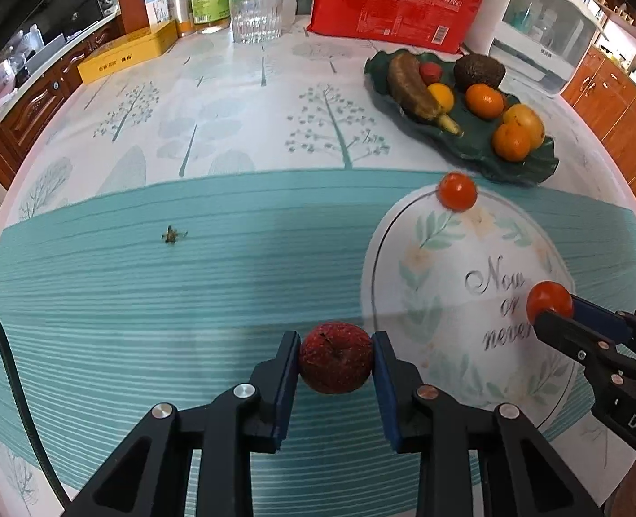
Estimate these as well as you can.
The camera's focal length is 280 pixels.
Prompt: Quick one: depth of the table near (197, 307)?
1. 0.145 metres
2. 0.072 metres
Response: 1. 0.145 metres

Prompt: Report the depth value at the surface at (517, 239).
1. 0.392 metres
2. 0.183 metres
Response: 2. 0.183 metres

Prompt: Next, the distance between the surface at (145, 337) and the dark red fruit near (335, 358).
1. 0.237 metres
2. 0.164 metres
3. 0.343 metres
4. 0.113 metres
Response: 4. 0.113 metres

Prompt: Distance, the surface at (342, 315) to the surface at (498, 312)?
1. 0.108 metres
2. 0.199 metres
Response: 1. 0.108 metres

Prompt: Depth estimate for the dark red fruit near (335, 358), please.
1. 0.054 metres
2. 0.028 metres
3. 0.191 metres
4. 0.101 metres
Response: 4. 0.101 metres

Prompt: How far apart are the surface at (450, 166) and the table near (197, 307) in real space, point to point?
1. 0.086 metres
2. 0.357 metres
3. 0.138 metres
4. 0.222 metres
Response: 4. 0.222 metres

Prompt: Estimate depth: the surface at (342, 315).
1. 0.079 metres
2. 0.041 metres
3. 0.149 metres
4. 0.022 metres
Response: 3. 0.149 metres

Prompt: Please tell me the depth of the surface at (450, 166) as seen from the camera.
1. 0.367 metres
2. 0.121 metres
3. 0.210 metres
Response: 3. 0.210 metres

